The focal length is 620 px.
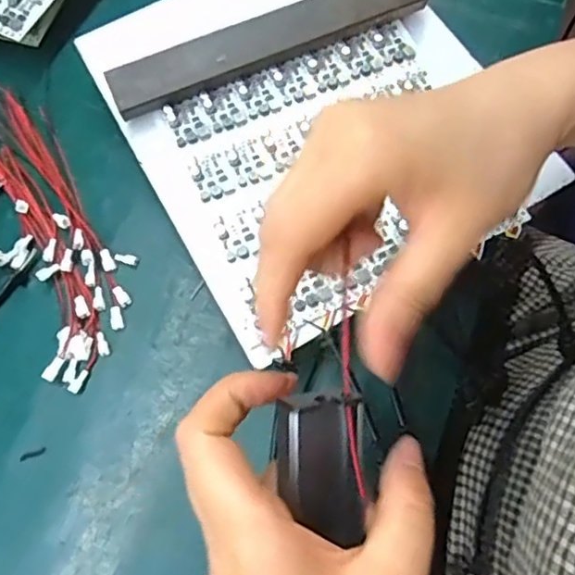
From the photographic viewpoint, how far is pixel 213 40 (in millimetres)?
367

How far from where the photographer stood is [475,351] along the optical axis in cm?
36.4

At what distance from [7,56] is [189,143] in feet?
0.57

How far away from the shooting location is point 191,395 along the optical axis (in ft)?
1.22

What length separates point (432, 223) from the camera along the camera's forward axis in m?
0.20

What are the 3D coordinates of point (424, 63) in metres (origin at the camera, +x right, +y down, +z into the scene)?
(0.089, -0.147, 0.384)

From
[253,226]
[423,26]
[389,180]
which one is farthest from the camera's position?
[423,26]

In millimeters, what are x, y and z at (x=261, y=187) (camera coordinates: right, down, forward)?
(-15, -60, 361)

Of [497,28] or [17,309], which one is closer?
[17,309]

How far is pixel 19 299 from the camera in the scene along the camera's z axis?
38.7 cm

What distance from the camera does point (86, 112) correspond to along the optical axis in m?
0.42

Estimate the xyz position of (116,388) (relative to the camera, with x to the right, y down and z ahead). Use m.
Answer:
(-0.098, 0.056, 0.372)

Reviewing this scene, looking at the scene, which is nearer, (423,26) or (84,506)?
(84,506)

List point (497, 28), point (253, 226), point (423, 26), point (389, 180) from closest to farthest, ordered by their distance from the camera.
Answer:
1. point (389, 180)
2. point (253, 226)
3. point (423, 26)
4. point (497, 28)

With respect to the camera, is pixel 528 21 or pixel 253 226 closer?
pixel 253 226

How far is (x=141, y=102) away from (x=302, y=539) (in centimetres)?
26.4

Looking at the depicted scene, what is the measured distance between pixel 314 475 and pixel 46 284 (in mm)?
219

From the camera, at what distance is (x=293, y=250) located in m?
0.20

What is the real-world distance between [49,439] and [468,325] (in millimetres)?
244

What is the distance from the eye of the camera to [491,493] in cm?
38.6

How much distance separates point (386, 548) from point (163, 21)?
1.152 ft

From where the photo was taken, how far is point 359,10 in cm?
37.9

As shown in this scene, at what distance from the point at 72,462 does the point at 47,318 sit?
0.08 m
